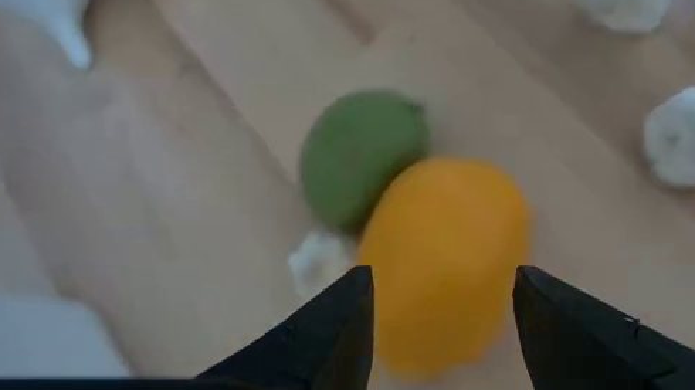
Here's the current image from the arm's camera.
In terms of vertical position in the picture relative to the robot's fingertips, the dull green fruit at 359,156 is further up.
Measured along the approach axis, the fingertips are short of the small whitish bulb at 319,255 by 3 inches.
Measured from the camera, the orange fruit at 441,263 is 6 inches away.
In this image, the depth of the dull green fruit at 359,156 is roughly 7 inches.
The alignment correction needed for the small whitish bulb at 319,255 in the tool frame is 2 inches to the left and 1 inch down.
